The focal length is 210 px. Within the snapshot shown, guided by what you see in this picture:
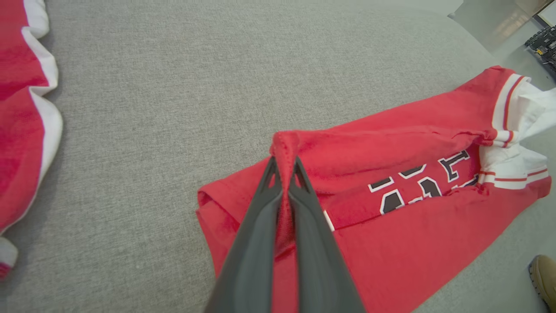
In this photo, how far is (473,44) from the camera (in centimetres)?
43.4

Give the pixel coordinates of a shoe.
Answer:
(543, 278)

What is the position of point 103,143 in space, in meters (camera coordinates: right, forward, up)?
(-0.125, 0.147, 0.004)

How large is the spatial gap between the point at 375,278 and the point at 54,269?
20.7cm

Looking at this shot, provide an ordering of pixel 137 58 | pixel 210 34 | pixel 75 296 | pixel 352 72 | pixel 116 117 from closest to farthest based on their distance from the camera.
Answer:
pixel 75 296 → pixel 116 117 → pixel 137 58 → pixel 210 34 → pixel 352 72

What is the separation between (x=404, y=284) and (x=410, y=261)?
0.018 m

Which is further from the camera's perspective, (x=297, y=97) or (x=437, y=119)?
(x=437, y=119)

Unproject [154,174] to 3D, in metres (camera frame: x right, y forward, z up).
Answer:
(-0.087, 0.147, -0.018)

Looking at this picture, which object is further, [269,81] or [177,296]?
[269,81]

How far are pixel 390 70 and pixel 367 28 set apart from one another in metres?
0.090

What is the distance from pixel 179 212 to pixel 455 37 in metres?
0.580

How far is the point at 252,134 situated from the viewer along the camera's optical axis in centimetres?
18.0

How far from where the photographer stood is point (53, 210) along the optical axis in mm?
123

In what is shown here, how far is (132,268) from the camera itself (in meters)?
0.123

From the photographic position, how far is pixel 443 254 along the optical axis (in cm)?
18.0

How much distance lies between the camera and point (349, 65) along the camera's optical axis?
256 mm

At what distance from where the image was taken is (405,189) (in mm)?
197

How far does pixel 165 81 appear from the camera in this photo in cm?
18.2
